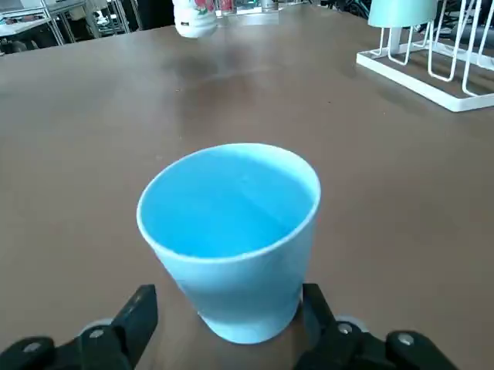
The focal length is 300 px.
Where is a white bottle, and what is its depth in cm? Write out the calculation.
Position in the image: (194, 15)
Edges: (174, 18), (216, 18)
Size in pixels = 216 - 174 = 42 px
Actual size: about 7.4 cm
Depth = focal length * actual size / size in pixels = 300 * 7.4 / 42 = 52.9 cm
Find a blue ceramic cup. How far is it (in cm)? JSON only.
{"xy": [225, 216], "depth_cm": 17.1}
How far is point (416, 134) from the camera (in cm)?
29.8
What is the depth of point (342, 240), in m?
0.203
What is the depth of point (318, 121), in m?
0.348
